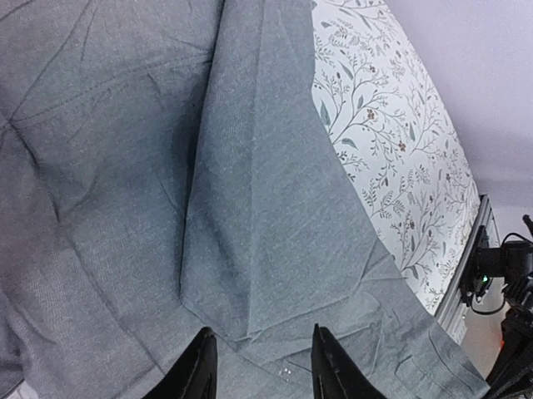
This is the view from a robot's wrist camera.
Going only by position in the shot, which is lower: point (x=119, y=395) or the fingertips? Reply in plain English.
Point (x=119, y=395) is lower in the shot.
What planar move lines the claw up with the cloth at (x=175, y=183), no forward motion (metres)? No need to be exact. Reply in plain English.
0.07 m to the left and 0.01 m up to line up with the cloth at (x=175, y=183).
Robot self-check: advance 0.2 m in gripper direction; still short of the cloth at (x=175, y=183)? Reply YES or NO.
NO.
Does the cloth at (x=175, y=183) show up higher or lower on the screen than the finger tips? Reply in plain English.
The cloth at (x=175, y=183) is higher in the camera image.
